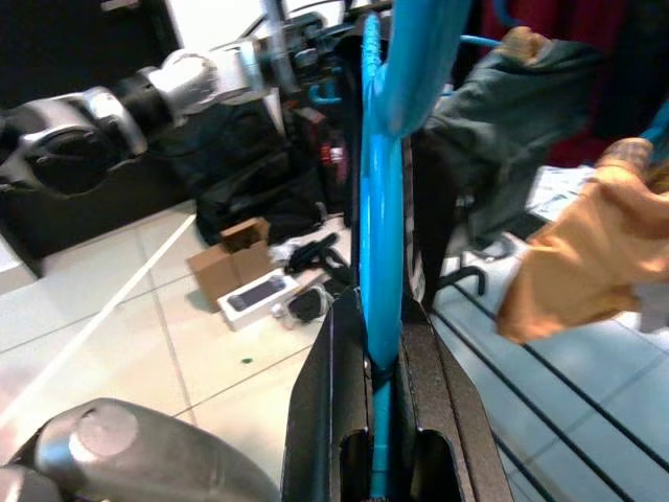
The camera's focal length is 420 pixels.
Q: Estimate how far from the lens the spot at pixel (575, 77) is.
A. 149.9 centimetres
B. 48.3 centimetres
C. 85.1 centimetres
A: B
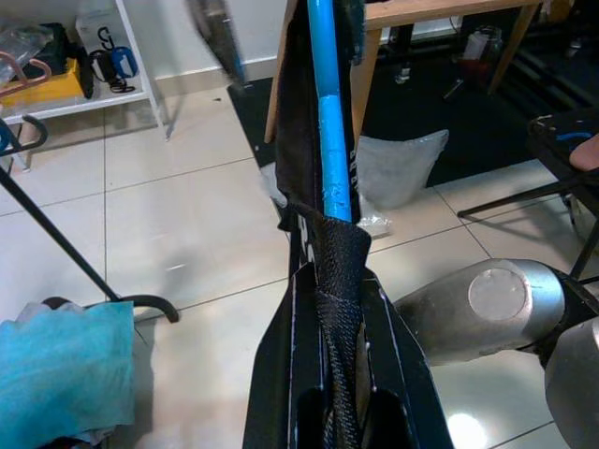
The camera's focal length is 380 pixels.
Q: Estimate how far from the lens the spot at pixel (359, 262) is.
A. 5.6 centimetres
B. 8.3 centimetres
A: B
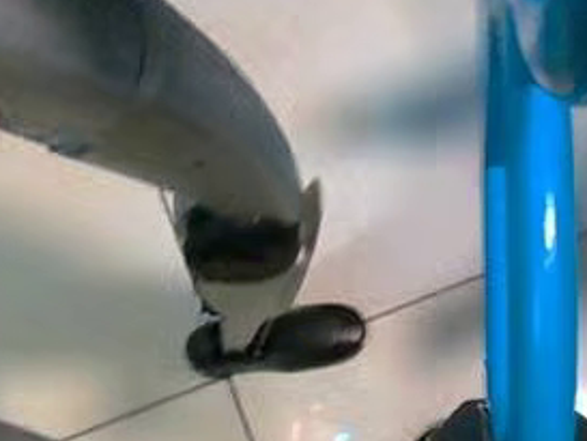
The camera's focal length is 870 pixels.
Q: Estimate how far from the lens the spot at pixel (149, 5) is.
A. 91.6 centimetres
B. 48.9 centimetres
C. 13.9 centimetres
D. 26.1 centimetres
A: B
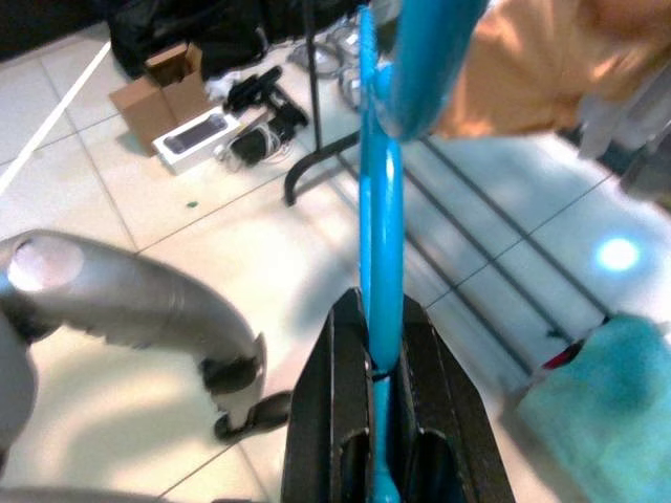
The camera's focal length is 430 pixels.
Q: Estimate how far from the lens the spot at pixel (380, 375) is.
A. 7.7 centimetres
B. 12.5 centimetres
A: A
